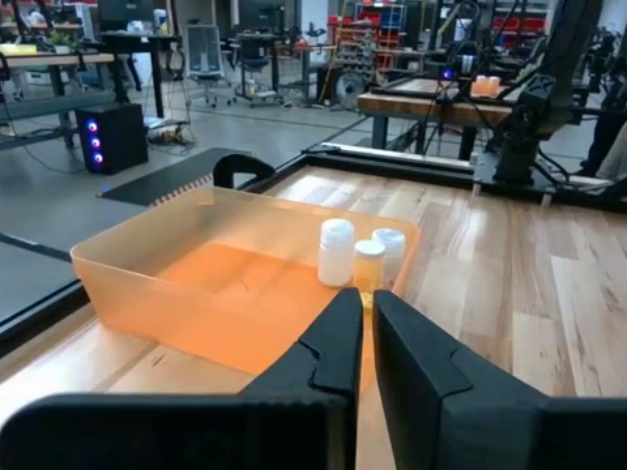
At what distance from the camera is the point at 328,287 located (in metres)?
0.427

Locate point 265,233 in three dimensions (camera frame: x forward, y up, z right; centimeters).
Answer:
(47.9, 0.2, -5.3)

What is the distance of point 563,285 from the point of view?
0.435 m

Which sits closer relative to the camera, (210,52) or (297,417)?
(297,417)

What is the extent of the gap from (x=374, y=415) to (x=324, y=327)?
0.233 meters

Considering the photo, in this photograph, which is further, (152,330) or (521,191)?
(521,191)

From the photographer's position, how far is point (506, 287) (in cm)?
43.2

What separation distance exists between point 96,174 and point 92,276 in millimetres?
3630

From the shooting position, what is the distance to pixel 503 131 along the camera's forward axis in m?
0.660

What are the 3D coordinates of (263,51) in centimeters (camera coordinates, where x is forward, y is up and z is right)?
(507.6, 219.0, -59.6)

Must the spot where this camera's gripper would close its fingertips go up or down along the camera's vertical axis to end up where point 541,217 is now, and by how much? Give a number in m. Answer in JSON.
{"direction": "up", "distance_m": 0.046}

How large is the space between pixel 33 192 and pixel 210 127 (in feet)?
5.520

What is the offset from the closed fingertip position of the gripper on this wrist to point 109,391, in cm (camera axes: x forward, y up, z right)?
(19.2, -9.0, -15.8)

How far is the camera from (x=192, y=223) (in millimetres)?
489

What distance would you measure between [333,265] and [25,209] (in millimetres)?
3154

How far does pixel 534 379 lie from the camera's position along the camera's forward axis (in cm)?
31.5

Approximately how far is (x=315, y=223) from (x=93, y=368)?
0.238 meters

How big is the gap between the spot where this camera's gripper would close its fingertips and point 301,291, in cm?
31.4

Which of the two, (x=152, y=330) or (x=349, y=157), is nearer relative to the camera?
(x=152, y=330)

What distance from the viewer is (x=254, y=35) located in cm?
481.5

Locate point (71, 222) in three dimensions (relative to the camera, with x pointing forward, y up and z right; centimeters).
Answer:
(271.4, 7.8, -152.2)

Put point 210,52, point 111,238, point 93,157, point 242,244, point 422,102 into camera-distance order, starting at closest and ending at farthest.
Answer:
point 111,238 < point 242,244 < point 422,102 < point 93,157 < point 210,52

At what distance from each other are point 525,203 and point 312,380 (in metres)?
0.685

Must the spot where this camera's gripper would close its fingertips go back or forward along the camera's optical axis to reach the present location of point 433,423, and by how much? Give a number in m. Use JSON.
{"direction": "back", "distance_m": 0.050}

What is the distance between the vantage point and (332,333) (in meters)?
0.078

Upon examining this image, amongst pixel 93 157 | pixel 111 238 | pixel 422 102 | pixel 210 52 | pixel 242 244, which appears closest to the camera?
pixel 111 238

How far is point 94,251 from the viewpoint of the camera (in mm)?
372
